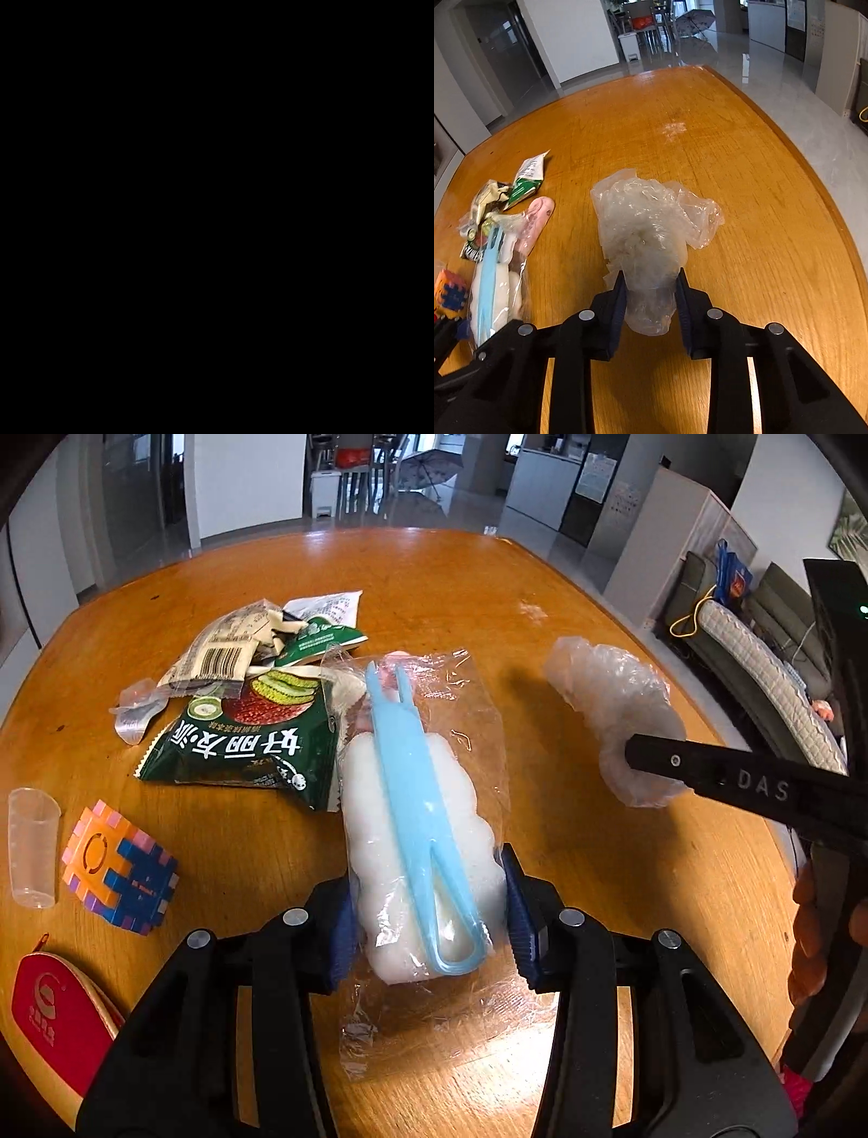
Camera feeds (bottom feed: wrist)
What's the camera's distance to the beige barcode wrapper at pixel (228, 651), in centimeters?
14.6
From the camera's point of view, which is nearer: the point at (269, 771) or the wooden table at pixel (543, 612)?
point at (269, 771)
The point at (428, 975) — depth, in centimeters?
8.4
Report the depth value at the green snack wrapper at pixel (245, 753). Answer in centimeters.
13.3
